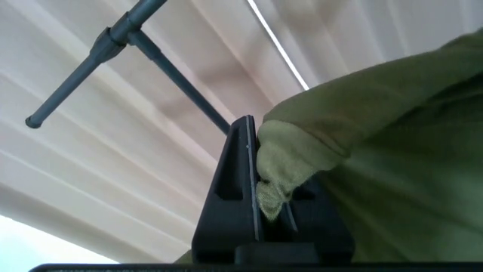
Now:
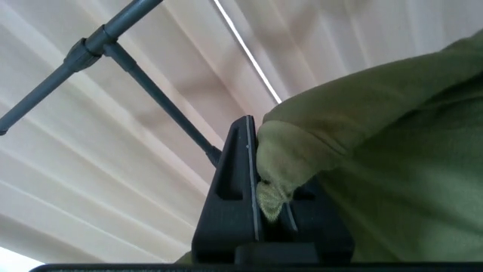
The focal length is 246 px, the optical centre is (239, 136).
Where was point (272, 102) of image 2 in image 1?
[298, 88]
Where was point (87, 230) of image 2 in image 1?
[117, 218]
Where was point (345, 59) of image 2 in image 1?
[378, 39]
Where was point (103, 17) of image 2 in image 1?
[124, 6]
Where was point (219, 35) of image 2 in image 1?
[241, 20]
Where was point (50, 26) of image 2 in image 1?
[74, 19]
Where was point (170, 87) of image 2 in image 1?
[192, 75]
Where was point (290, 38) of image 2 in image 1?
[318, 18]
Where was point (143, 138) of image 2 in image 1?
[167, 129]
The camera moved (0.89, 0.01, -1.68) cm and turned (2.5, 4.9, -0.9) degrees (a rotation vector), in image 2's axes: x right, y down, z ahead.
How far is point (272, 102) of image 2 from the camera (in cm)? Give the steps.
Match in image 1: (298, 88)
Lens distortion: small
Without the rotation = (298, 88) rotated by (-2.5, -4.9, 0.9) degrees = (276, 101)
Shift in x = 276 - 272 = 4 px, too small to triangulate
Depth by eye ≈ 66.4 cm
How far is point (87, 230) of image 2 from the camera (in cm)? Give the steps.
Match in image 1: (117, 218)
Lens distortion: small
Without the rotation = (117, 218) rotated by (-2.5, -4.9, 0.9) degrees = (86, 232)
Shift in y = 232 - 230 = 2 px, too small to triangulate
Depth by eye ≈ 98.0 cm
